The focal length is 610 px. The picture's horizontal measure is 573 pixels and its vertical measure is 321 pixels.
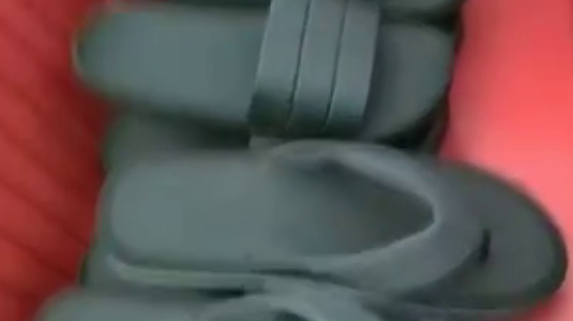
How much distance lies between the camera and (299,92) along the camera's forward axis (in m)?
0.41

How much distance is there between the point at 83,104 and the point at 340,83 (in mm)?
208

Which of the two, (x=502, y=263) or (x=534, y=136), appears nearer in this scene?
(x=502, y=263)

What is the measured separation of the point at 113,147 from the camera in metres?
0.45

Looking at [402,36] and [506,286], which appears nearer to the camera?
[506,286]

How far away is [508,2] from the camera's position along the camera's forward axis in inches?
20.12

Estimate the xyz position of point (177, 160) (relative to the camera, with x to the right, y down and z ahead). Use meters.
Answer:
(-0.065, 0.001, 0.398)

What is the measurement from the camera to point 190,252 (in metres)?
0.36

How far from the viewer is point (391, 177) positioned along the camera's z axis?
0.36 metres

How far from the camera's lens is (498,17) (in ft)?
1.66

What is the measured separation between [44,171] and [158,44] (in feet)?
0.39

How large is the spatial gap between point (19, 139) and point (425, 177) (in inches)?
10.61

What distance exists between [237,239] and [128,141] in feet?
0.40

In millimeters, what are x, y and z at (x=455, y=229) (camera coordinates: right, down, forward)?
(98, 40, 343)

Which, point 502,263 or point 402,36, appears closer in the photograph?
point 502,263

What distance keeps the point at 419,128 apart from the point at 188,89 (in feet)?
0.51

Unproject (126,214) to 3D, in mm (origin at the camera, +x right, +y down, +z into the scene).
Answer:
(-91, 33, 376)

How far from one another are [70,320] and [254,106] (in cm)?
16.9

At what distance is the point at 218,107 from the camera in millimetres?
423

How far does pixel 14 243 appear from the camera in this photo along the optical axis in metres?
0.43

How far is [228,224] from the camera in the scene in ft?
1.23
